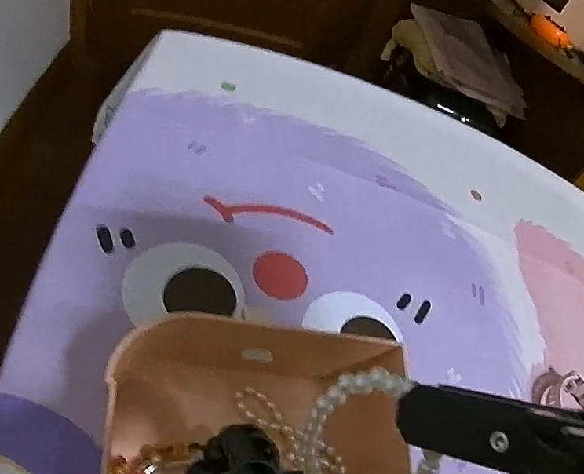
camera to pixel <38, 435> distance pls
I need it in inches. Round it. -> That's 7 in.
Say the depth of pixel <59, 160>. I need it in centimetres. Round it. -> About 109 cm from the camera.
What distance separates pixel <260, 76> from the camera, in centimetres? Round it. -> I'd say 41 cm.
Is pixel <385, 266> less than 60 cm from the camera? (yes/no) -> yes
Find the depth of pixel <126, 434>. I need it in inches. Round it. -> That's 8 in.
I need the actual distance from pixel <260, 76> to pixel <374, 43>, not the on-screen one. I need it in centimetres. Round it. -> It comes to 108 cm.
